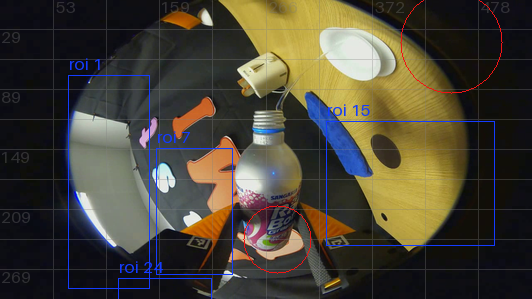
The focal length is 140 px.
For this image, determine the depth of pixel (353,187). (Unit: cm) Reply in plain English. I'd say 49.6 cm.
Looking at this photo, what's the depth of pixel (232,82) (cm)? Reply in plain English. It's roughly 54.7 cm from the lens.
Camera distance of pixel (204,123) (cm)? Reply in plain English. About 62.0 cm from the camera.
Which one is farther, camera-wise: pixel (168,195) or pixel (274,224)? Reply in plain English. pixel (168,195)
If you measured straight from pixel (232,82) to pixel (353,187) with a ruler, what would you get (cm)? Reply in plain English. ~79.8 cm
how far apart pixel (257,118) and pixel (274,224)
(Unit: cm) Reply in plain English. Estimated: 10.7 cm.
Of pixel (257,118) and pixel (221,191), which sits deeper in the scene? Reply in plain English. That would be pixel (221,191).
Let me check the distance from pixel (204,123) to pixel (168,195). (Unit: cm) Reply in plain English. They're about 66.0 cm apart.
